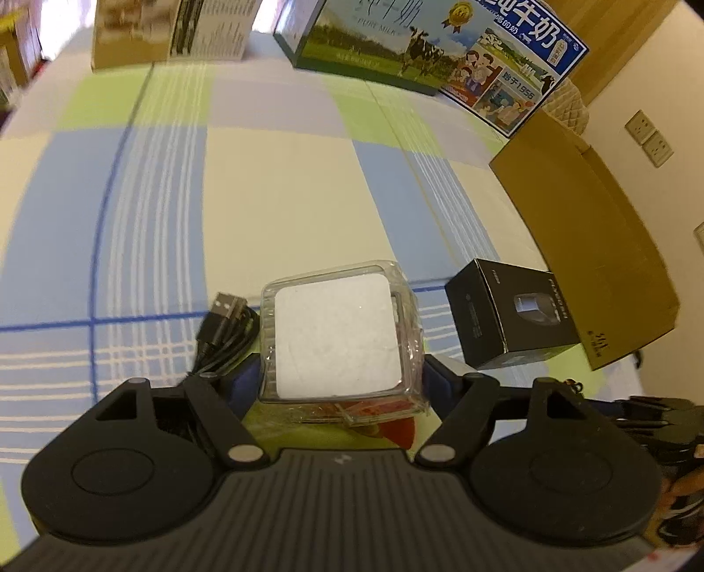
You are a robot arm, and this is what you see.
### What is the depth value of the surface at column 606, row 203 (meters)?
It's 0.288 m away.

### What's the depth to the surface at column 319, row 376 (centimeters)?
The depth is 12.4 cm.

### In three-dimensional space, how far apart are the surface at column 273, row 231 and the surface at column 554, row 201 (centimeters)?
It's about 35.8 cm.

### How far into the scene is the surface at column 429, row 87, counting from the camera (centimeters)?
Estimated at 48.1 cm.

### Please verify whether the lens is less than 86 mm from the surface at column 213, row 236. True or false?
False.

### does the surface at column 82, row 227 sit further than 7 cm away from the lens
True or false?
True.

